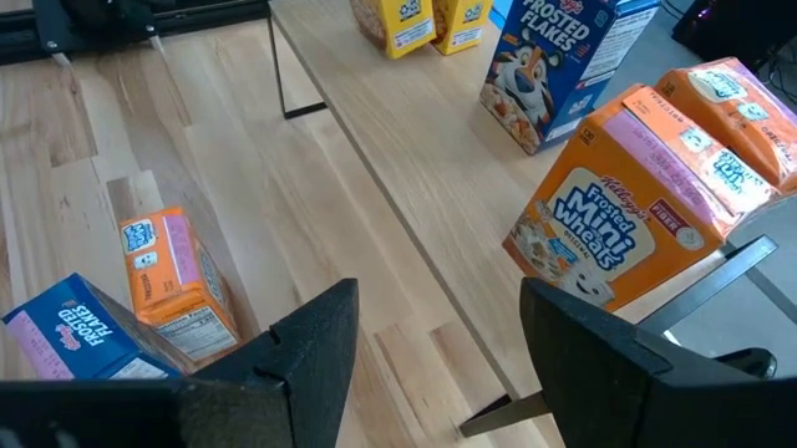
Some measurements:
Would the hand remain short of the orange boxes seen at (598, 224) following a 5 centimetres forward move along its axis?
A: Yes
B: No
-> A
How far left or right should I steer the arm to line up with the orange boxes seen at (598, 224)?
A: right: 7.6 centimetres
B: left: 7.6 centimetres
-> A
